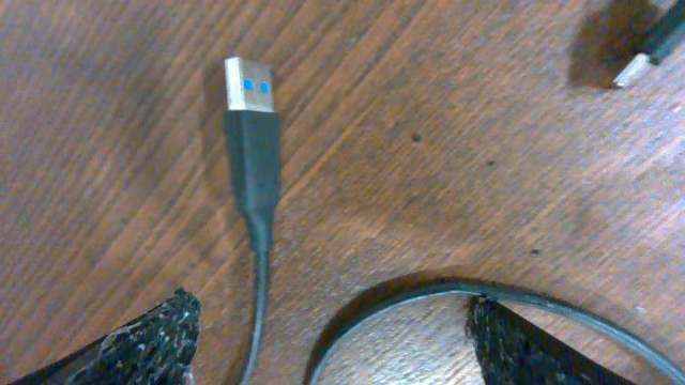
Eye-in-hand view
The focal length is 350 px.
sensor-to-spot at <396, 243> distance: 10 cm
real distance the spot at <582, 174> to the spot at <396, 243>: 5 cm
the spot at <133, 289> depth estimate: 12 cm
depth to the spot at <405, 181>: 10 cm
sensor-to-spot at <370, 42> distance: 9 cm
